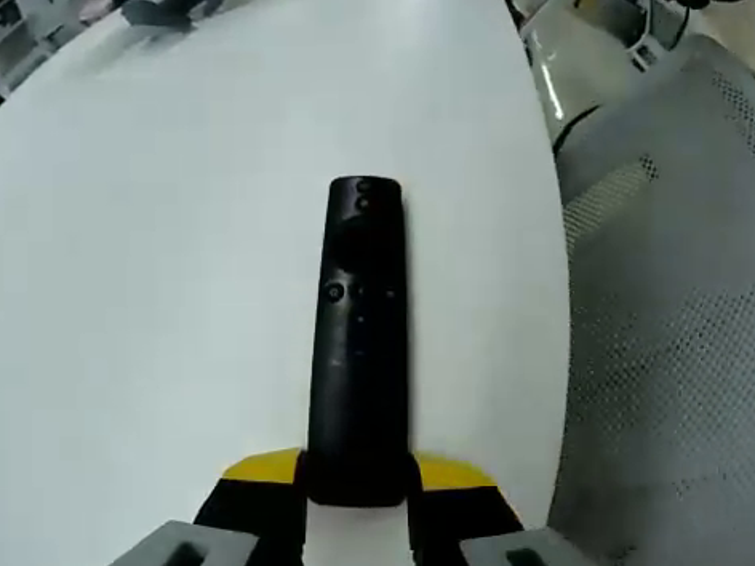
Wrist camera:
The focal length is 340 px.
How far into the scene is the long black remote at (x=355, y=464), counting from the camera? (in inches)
around 4.1 inches
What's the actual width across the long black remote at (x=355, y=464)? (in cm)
around 3.4 centimetres
